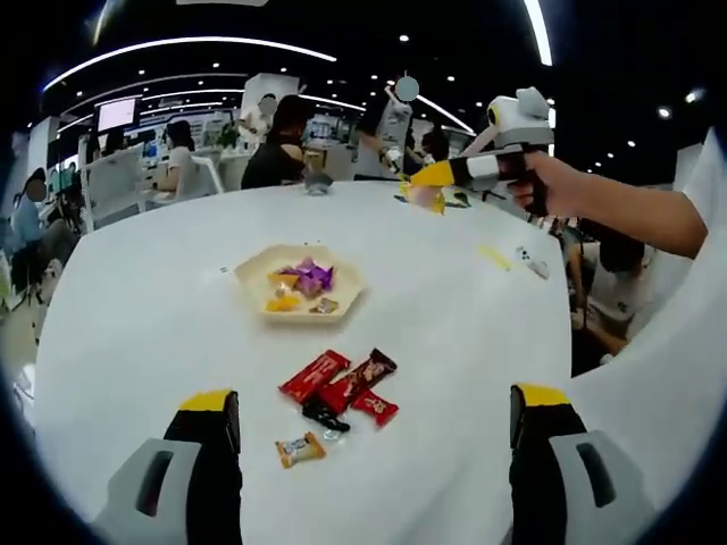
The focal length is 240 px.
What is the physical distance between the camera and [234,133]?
2200mm

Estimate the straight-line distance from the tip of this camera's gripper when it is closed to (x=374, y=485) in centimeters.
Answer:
14.1

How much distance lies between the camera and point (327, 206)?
0.790 metres

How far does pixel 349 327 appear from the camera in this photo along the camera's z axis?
0.333 m

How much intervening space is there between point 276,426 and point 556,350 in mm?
479

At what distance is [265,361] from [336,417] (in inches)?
4.27

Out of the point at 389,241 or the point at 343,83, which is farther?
the point at 343,83

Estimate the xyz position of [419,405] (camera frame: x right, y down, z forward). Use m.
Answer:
(0.056, 0.144, 0.242)

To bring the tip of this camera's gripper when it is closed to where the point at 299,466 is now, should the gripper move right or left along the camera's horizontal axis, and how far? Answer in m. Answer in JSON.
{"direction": "left", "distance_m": 0.062}

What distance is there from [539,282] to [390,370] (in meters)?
0.593

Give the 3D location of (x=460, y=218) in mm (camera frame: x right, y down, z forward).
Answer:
(401, -266, 993)

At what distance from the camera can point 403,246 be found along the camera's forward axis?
605mm

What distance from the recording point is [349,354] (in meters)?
0.292

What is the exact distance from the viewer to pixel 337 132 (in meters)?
4.810

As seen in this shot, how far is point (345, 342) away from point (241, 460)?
0.199 m

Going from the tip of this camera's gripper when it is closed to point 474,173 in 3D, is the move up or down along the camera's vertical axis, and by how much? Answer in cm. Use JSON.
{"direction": "up", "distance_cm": 15.9}

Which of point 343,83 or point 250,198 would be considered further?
point 343,83

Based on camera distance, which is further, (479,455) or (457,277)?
(457,277)

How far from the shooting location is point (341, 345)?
30.2 cm

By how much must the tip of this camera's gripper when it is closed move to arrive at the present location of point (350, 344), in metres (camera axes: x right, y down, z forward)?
(-0.023, 0.036, 0.182)

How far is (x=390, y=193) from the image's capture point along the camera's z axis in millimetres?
1138

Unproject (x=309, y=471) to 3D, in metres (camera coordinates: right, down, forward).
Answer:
(-0.055, 0.174, 0.160)

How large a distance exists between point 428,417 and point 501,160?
28.7cm

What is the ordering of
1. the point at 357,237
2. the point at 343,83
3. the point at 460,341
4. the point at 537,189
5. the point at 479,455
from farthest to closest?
the point at 343,83
the point at 357,237
the point at 460,341
the point at 537,189
the point at 479,455

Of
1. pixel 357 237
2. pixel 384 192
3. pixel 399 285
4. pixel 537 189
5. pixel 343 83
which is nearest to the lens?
pixel 537 189

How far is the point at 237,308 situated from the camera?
317 mm

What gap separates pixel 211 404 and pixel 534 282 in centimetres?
75.4
